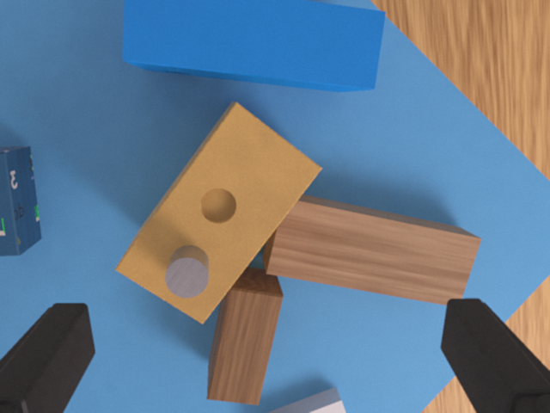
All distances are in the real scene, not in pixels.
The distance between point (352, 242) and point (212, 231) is 9 cm.
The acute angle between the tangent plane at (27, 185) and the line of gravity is 0 deg.
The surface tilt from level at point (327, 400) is 89 deg.
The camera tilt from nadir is 15 deg.
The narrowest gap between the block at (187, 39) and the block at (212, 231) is 1 cm.
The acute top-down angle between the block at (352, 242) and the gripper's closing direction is 13 deg.
